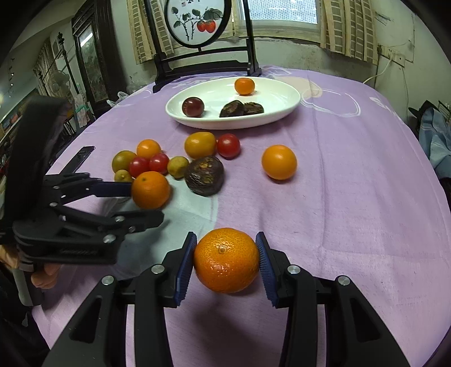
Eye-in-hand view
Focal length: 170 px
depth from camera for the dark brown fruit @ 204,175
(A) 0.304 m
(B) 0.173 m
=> B
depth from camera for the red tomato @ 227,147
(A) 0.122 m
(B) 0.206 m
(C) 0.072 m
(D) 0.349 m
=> B
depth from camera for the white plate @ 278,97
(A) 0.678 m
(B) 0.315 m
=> B
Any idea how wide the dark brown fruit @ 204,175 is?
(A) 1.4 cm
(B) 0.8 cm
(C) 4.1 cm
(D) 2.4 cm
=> C
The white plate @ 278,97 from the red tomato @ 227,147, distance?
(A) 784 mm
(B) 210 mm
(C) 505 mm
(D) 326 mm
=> B
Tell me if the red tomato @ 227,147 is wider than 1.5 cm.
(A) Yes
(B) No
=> A
